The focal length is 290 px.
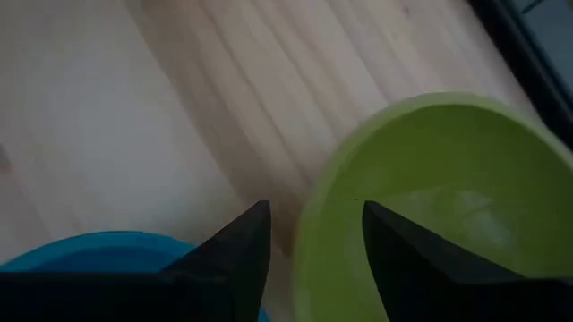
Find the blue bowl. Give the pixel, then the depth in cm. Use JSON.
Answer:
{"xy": [99, 250], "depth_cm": 12.1}

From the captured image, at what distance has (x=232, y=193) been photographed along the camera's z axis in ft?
0.645

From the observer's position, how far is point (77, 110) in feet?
0.610

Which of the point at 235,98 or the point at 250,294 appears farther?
the point at 235,98

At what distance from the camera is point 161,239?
0.124 metres

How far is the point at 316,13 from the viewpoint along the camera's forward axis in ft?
0.746

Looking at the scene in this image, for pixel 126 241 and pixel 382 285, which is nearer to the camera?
pixel 382 285

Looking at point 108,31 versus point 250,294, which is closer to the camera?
point 250,294

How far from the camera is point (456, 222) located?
7.89 inches

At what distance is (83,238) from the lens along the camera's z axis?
0.390ft

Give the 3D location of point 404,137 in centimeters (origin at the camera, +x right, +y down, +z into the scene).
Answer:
(7.2, -1.5, 18.0)

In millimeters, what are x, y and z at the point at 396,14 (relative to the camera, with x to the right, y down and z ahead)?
(90, -123, 241)

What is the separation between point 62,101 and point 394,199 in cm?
22.7

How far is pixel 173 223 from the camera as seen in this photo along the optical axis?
0.187 meters

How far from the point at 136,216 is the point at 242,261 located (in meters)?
0.147

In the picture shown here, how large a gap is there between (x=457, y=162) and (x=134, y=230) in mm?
214

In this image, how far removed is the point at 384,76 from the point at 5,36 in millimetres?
261

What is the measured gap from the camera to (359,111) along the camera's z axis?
0.729ft
